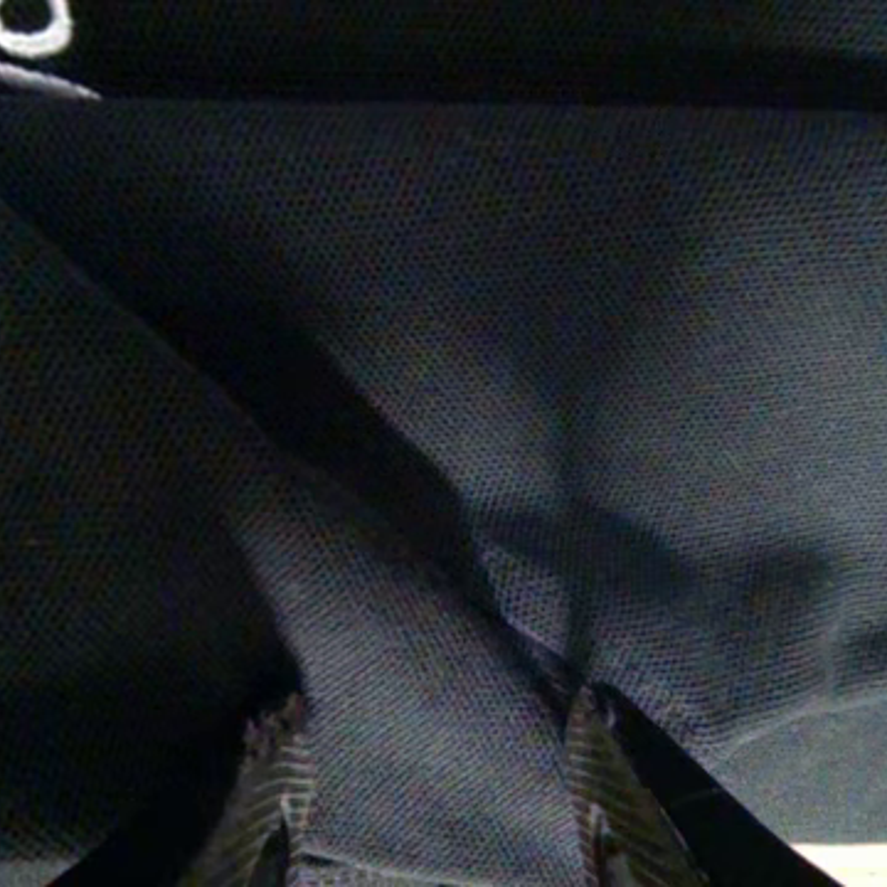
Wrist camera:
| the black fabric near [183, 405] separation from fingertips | 1.9 in |
